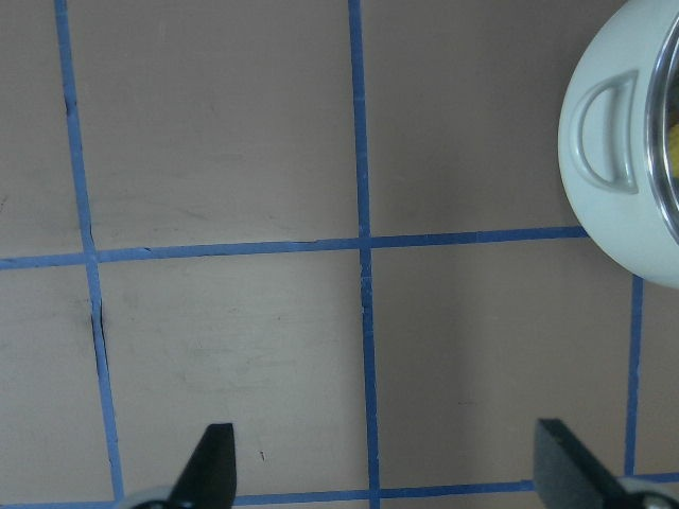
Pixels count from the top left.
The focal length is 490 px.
### What's the depth to the surface at <372, 138>?
16.3 inches.

### Work out how far the surface at <530, 66> is from the surface at <372, 138>.
5.6 inches.

### Work out how far the surface at <168, 206> is from the camera's viewpoint.
16.5 inches.

### For this image, determine the depth of the surface at <250, 145>.
16.2 inches.

